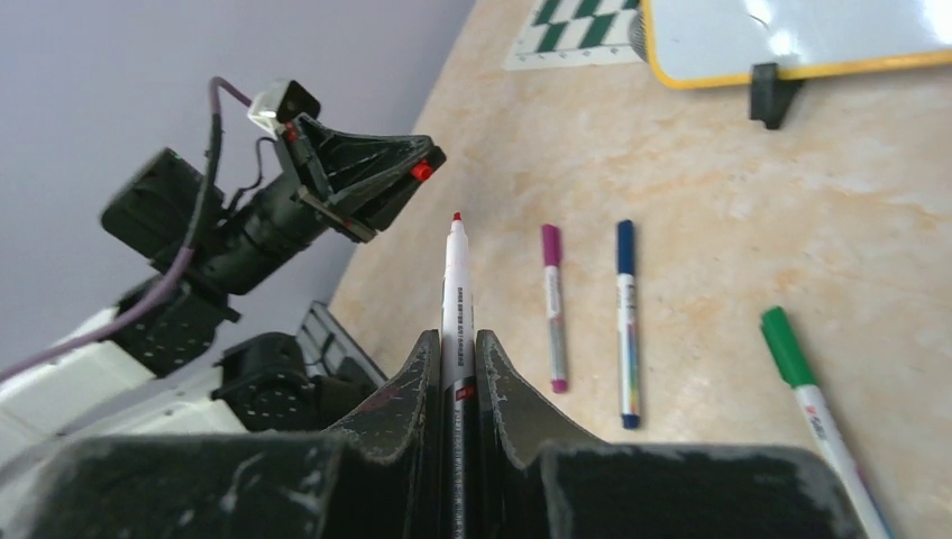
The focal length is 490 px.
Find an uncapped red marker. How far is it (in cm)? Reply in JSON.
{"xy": [457, 282], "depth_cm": 14.9}
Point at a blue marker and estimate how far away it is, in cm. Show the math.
Position in the image: (626, 316)
Edges: (624, 220), (631, 429)
Size in pixels = sqrt((631 - 624)^2 + (429 - 220)^2) = 209 px
Actual size ≈ 14.1 cm
Distance = focal length * actual size / size in pixels = 490 * 14.1 / 209 = 33.1 cm
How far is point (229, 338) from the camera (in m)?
0.74
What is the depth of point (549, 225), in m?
0.40
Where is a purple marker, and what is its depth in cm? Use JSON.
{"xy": [552, 304], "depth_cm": 36.6}
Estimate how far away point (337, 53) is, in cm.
71.3
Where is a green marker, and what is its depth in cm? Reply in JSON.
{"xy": [786, 349], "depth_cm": 23.1}
